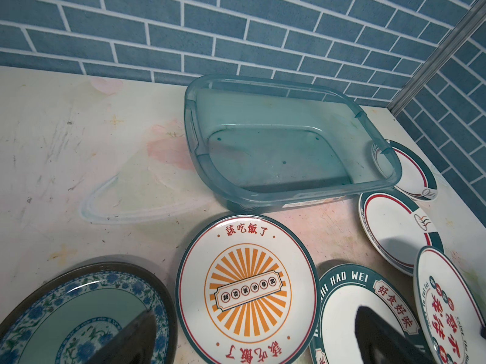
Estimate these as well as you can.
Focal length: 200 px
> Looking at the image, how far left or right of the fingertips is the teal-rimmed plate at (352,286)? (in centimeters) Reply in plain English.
The lateral offset of the teal-rimmed plate at (352,286) from the gripper fingertips is 14.5 cm right.
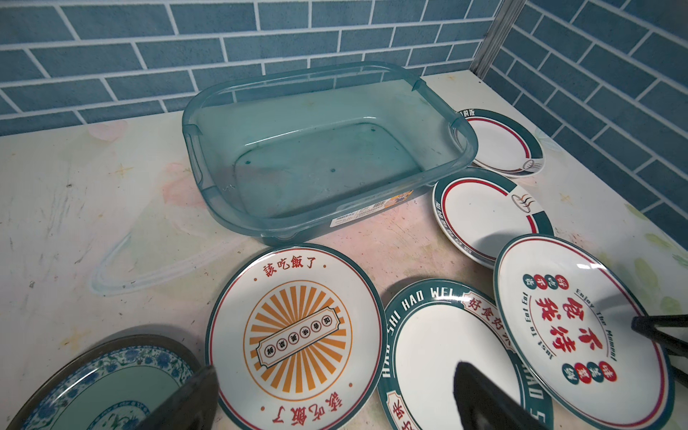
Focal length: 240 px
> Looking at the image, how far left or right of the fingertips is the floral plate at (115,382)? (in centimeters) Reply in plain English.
The lateral offset of the floral plate at (115,382) from the gripper fingertips is 20.6 cm left.
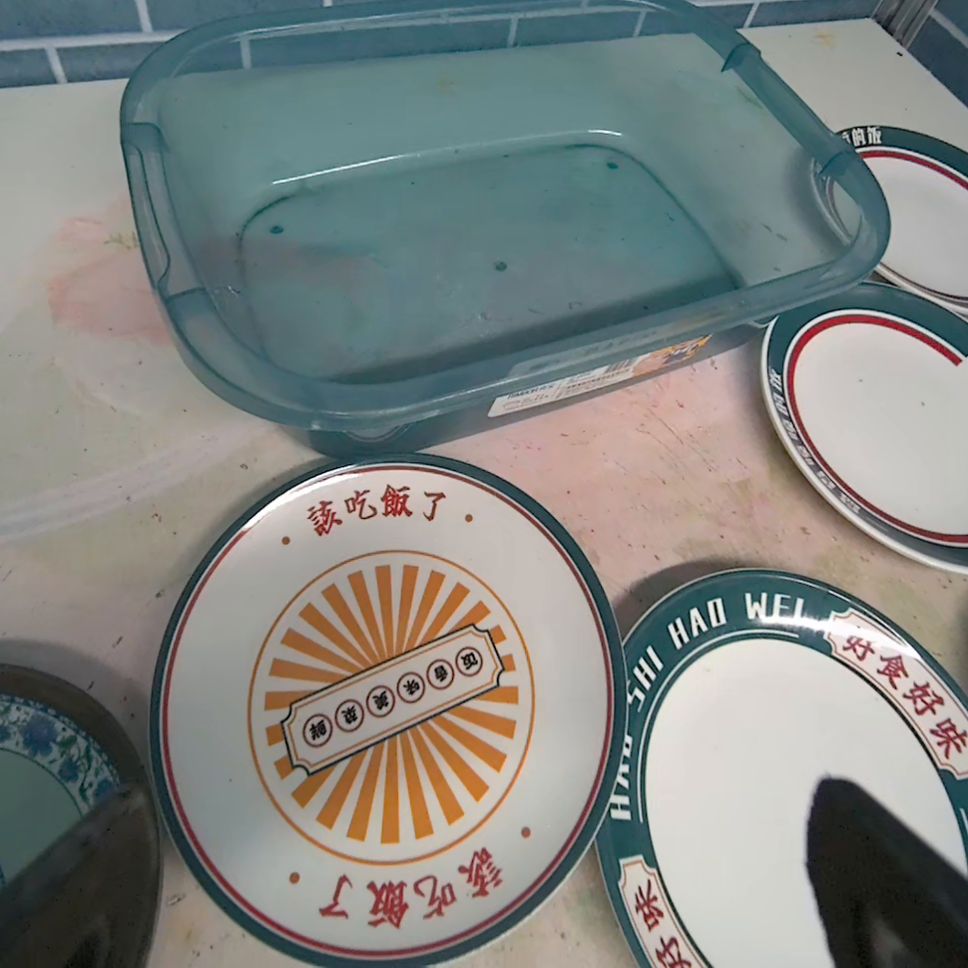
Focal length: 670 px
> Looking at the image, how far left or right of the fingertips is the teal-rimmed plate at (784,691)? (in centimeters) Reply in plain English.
The lateral offset of the teal-rimmed plate at (784,691) from the gripper fingertips is 13.5 cm right.
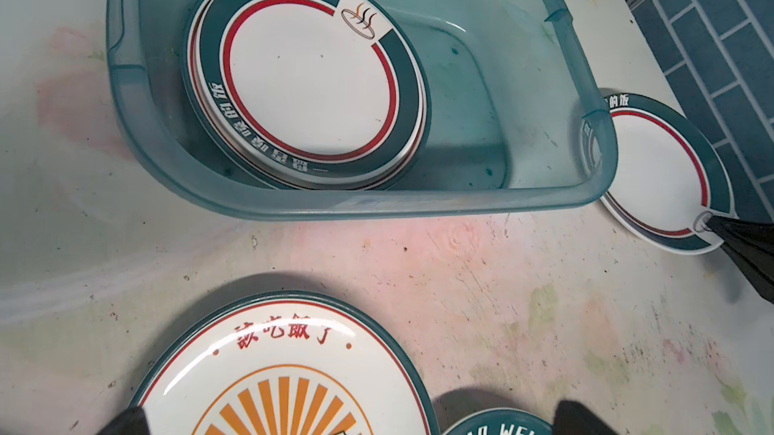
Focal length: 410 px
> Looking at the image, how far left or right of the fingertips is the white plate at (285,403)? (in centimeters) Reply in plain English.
The lateral offset of the white plate at (285,403) from the gripper fingertips is 4.0 cm left.
